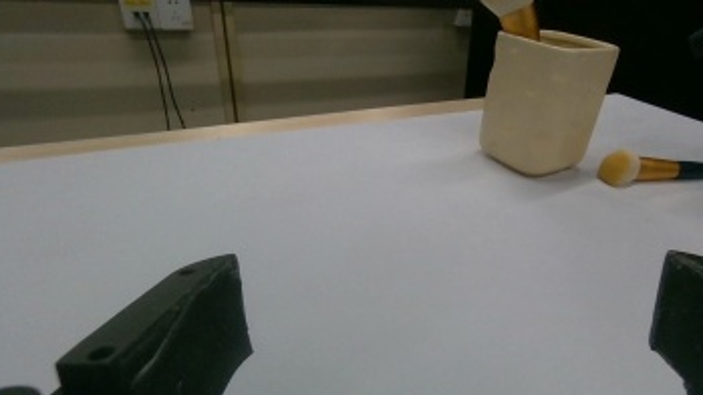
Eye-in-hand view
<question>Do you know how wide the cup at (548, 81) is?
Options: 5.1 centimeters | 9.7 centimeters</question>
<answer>9.7 centimeters</answer>
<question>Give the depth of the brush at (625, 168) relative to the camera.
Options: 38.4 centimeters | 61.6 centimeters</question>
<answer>38.4 centimeters</answer>
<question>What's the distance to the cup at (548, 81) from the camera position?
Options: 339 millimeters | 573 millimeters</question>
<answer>339 millimeters</answer>
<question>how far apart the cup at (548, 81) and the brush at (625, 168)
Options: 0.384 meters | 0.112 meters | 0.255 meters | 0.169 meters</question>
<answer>0.112 meters</answer>
